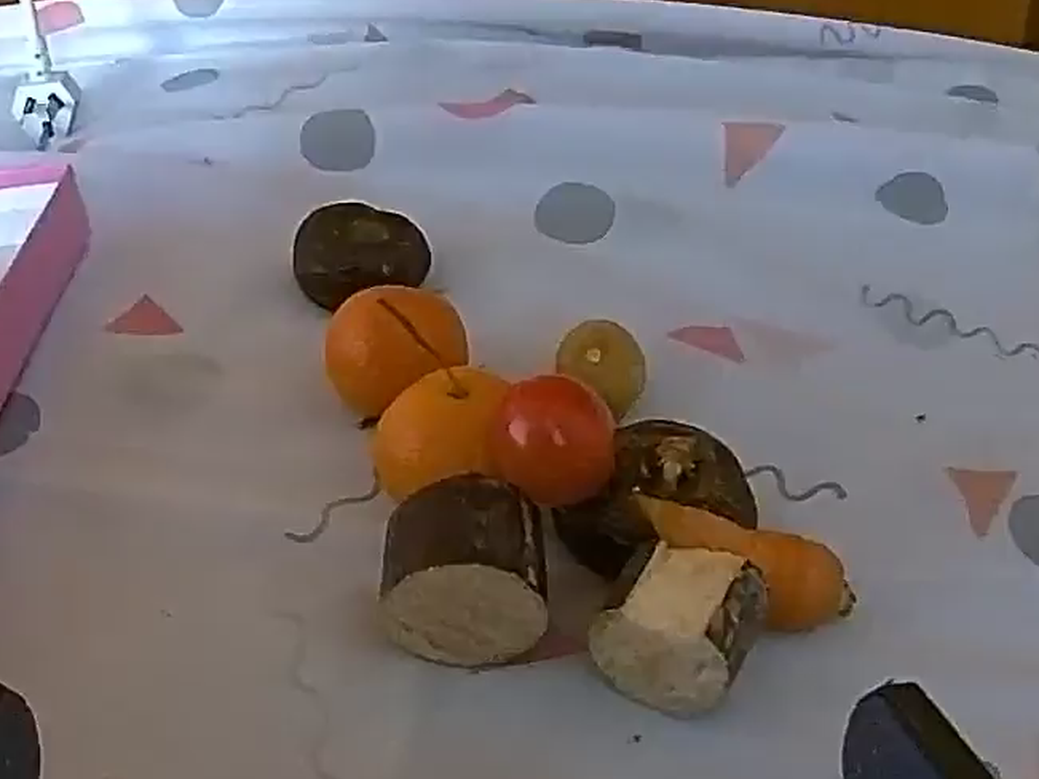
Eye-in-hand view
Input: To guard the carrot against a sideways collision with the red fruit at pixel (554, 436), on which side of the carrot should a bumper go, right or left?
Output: left
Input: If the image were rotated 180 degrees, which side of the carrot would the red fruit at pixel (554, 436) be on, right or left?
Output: right
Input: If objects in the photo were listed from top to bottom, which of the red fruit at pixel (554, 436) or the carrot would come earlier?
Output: the red fruit
